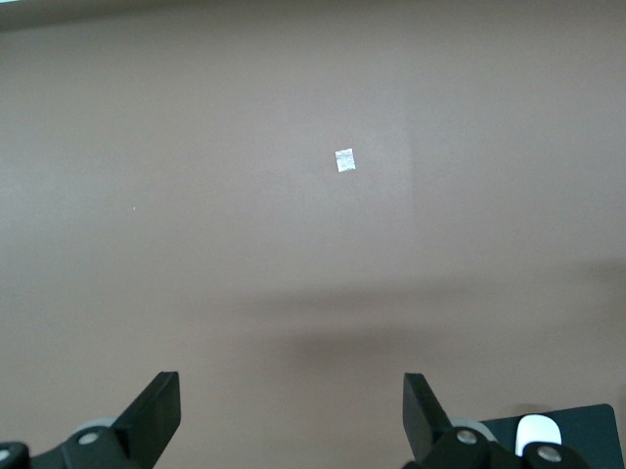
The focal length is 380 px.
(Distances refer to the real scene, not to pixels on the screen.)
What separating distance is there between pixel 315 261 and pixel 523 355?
325 mm

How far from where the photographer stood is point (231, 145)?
552 millimetres

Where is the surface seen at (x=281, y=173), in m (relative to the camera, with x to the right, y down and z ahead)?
(-0.050, -0.094, 0.548)

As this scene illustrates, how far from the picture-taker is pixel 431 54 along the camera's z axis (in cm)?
51.5

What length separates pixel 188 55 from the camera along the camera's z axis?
548 millimetres

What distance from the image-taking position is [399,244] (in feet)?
1.771

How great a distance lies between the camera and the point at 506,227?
1.718 ft

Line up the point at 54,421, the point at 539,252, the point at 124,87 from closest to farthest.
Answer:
1. the point at 539,252
2. the point at 124,87
3. the point at 54,421

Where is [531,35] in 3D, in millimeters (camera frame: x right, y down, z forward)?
(288, -271, 501)

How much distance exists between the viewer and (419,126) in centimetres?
52.5

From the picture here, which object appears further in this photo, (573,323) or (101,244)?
(101,244)

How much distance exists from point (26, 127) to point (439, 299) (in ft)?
2.221

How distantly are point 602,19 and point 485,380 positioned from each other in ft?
1.672

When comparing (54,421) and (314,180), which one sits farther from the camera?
(54,421)

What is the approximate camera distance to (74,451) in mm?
100

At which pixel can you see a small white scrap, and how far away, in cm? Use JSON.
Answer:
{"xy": [345, 160], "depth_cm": 53.8}

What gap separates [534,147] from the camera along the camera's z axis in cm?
51.2

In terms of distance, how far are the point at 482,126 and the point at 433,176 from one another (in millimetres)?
93
